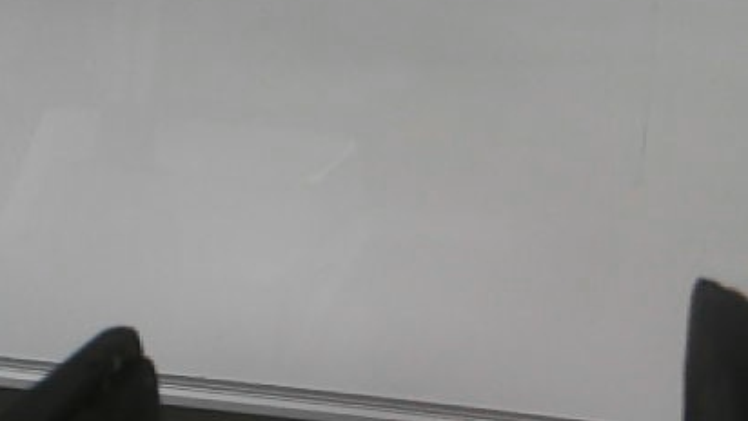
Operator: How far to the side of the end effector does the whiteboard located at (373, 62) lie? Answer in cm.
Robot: Left by 1.9cm
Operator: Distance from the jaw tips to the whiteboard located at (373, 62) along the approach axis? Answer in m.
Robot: 0.221m
